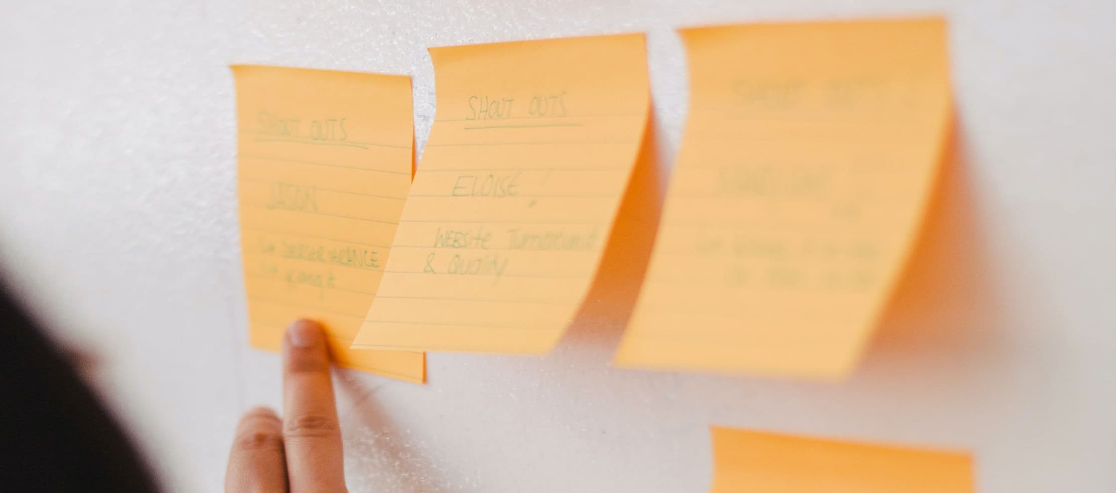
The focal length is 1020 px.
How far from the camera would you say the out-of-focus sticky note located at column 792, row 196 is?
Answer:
The camera is 28.5 cm from the out-of-focus sticky note located at column 792, row 196.
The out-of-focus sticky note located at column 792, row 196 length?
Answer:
10.7 cm or so.
